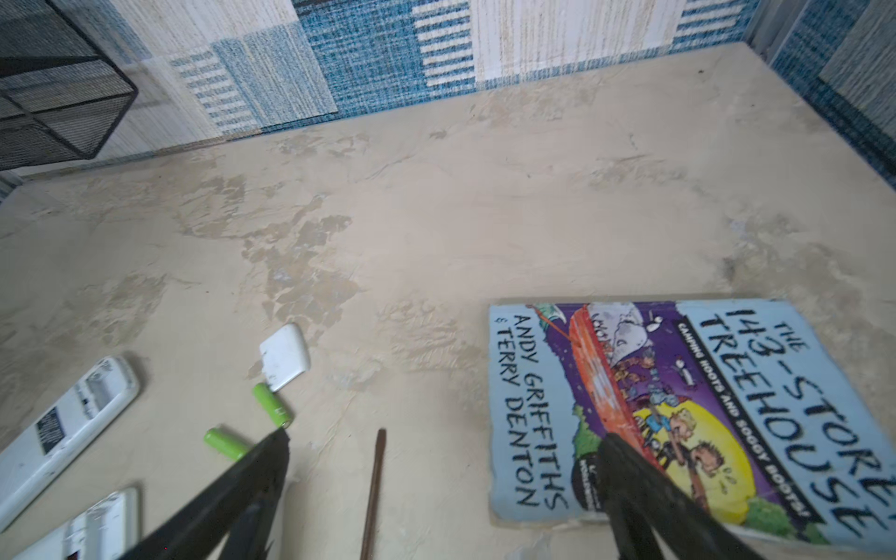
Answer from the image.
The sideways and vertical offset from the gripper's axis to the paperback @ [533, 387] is 6.0 cm right and 6.3 cm down.
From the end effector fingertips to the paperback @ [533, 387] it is 12.3 cm.
